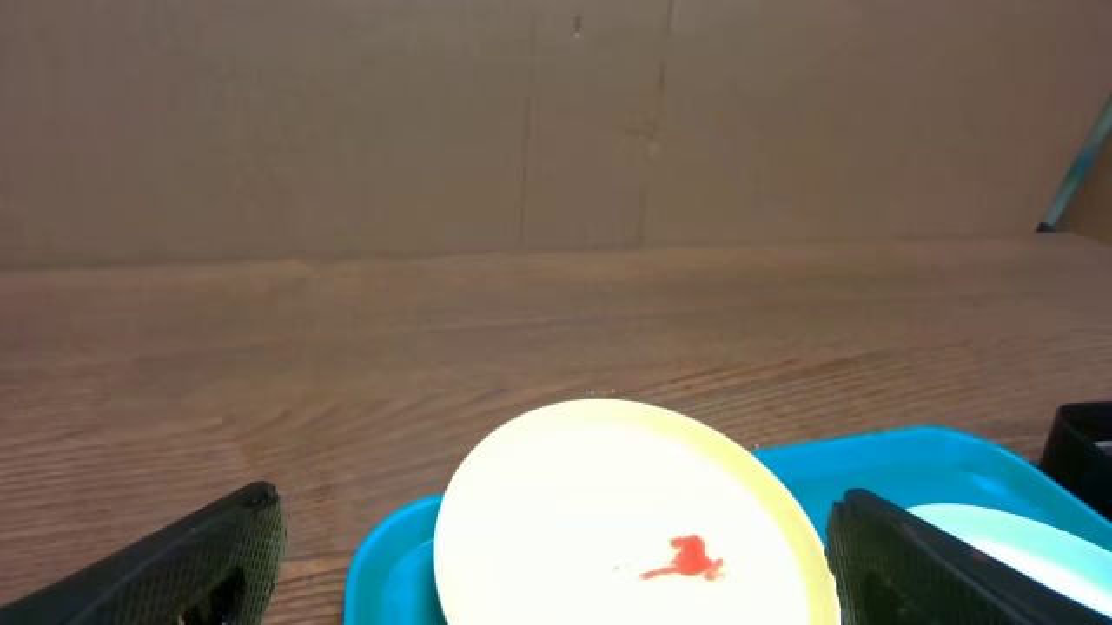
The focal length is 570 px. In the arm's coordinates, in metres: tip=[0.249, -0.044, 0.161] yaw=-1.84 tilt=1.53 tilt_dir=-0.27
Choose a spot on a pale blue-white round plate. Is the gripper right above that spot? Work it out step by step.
Pale blue-white round plate: pixel (1043, 542)
Spot straight below the gripper: below the image
Error right in the image ≈ 0.276 m
Error up in the image ≈ 0.140 m
Image right, in the arm's axes = (cos(yaw), sin(yaw)) = (cos(-1.84), sin(-1.84)) = (-0.266, -0.964)
Image up, in the arm's axes = (-sin(yaw), cos(yaw)) = (0.964, -0.266)
Move = error right × image right + error up × image up = 0.276 × (-0.266, -0.964) + 0.140 × (0.964, -0.266) = (0.062, -0.303) m
New position = tip + move = (0.249, -0.044) + (0.062, -0.303) = (0.311, -0.347) m
Distance to move = √(0.062² + (-0.303)²) = 0.309 m
Lined up (within 0.02 m)? 0.309 ≥ 0.02, so no
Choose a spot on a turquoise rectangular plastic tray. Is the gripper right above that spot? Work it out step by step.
Turquoise rectangular plastic tray: pixel (947, 459)
Spot straight below the gripper: below the image
Error right in the image ≈ 0.277 m
Error up in the image ≈ 0.218 m
Image right, in the arm's axes = (cos(yaw), sin(yaw)) = (cos(-1.84), sin(-1.84)) = (-0.266, -0.964)
Image up, in the arm's axes = (-sin(yaw), cos(yaw)) = (0.964, -0.266)
Move = error right × image right + error up × image up = 0.277 × (-0.266, -0.964) + 0.218 × (0.964, -0.266) = (0.136, -0.325) m
New position = tip + move = (0.249, -0.044) + (0.136, -0.325) = (0.385, -0.369) m
Distance to move = √(0.136² + (-0.325)²) = 0.352 m
Lined up (within 0.02 m)? 0.352 ≥ 0.02, so no
